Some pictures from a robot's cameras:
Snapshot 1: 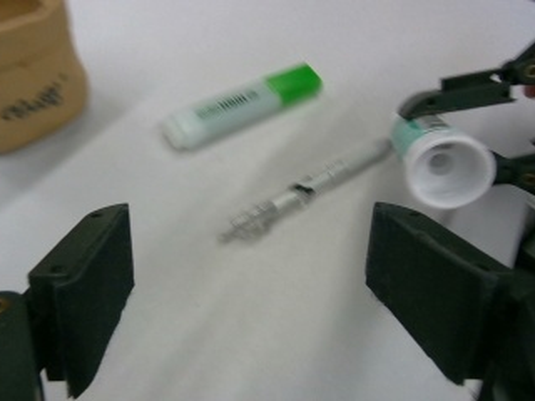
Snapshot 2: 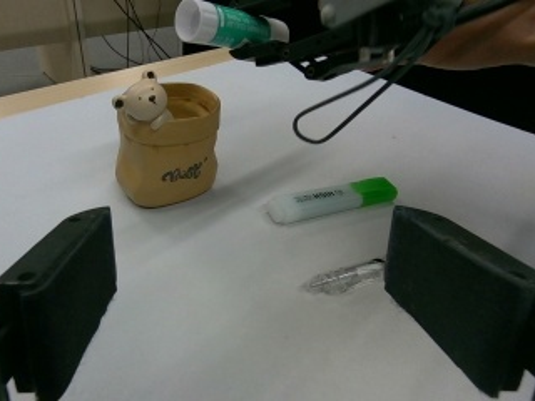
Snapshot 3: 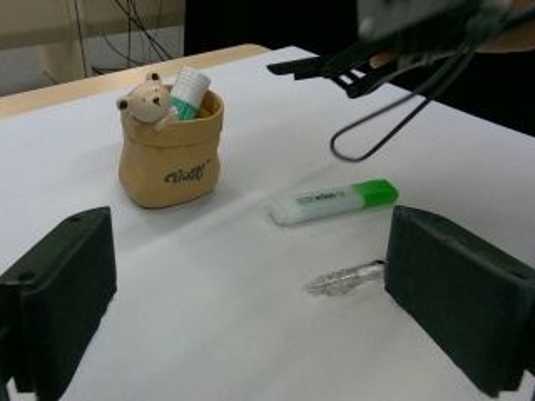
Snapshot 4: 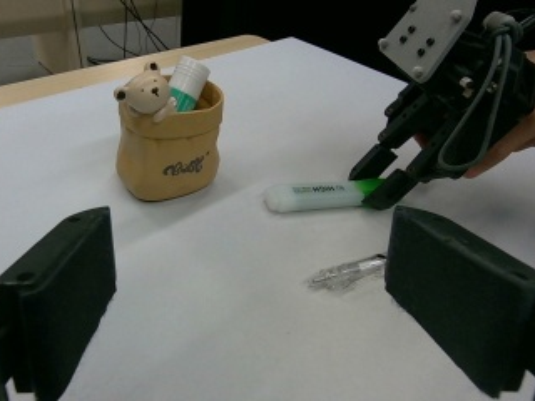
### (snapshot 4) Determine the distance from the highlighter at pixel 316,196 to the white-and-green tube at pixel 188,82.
13.4 cm.

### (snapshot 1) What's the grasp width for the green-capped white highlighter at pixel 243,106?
2.4 cm.

